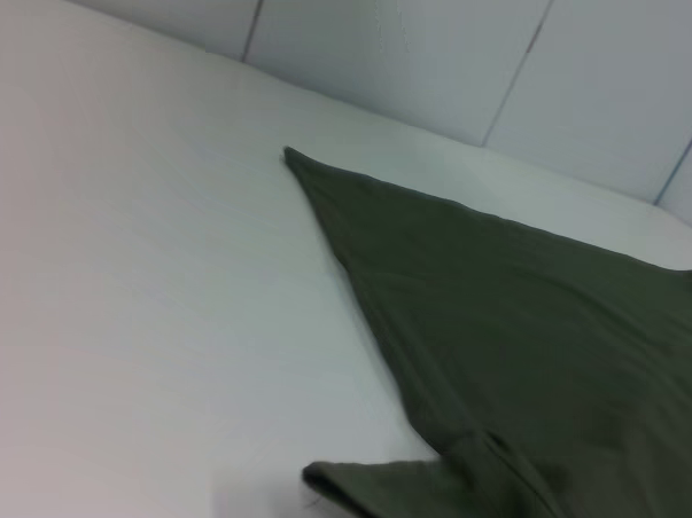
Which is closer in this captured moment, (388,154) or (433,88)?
(388,154)

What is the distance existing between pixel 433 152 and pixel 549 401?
0.57m

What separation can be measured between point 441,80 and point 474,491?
814 millimetres

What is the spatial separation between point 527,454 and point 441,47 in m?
0.78

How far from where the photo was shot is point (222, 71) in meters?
0.86

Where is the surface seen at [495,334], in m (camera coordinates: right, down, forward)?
(0.099, 0.050, 0.464)

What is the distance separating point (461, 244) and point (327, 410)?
0.33m

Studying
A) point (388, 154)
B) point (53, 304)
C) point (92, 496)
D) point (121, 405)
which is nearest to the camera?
point (92, 496)

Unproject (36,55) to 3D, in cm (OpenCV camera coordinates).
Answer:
(-27.7, -18.2, 63.1)

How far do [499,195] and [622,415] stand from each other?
1.520 ft

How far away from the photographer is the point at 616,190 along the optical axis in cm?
122.5

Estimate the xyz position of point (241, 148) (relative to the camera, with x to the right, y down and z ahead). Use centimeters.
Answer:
(-9.3, -9.8, 62.0)

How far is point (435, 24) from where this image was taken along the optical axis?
0.99 m

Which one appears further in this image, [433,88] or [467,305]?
[433,88]

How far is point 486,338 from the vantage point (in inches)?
17.72

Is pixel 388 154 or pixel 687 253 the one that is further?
pixel 687 253

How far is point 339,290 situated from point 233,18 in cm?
60.2

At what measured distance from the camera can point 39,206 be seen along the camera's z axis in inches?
15.08

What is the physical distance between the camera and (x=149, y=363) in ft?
0.97

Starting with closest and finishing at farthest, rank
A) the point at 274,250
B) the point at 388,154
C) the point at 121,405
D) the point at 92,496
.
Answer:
1. the point at 92,496
2. the point at 121,405
3. the point at 274,250
4. the point at 388,154

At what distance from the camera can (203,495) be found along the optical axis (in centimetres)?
24.3

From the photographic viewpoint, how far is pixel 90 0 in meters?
0.86

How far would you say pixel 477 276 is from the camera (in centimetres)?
55.2
